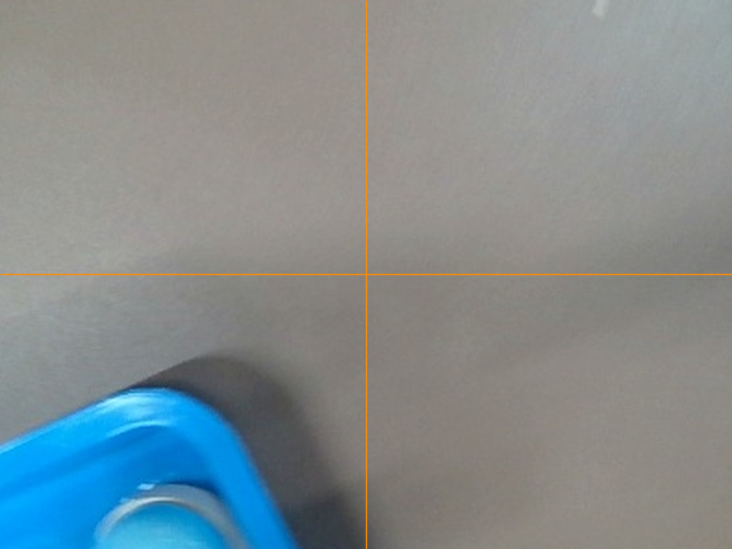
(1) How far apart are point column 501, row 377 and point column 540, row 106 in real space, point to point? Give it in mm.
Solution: The distance separating point column 501, row 377 and point column 540, row 106 is roughly 104 millimeters.
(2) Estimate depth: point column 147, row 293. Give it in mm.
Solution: Measured from the camera, point column 147, row 293 is 289 millimeters away.
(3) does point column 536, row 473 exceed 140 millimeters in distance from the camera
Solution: yes
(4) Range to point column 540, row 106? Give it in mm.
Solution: The distance from the camera to point column 540, row 106 is 264 millimeters.
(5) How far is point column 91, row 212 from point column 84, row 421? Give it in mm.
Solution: The estimated distance from point column 84, row 421 to point column 91, row 212 is 82 millimeters.
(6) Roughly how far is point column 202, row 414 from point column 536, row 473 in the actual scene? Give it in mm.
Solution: The direct distance between point column 202, row 414 and point column 536, row 473 works out to 133 millimeters.
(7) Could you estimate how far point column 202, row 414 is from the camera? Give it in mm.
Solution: Along the camera's viewing axis, point column 202, row 414 is 258 millimeters out.
